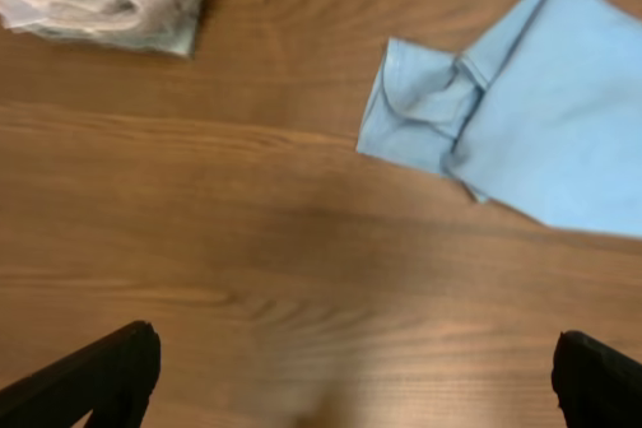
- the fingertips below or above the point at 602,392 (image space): Above
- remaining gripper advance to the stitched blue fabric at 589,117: 26.9 cm
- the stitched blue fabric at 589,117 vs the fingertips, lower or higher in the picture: Higher
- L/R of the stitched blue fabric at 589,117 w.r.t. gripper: Right
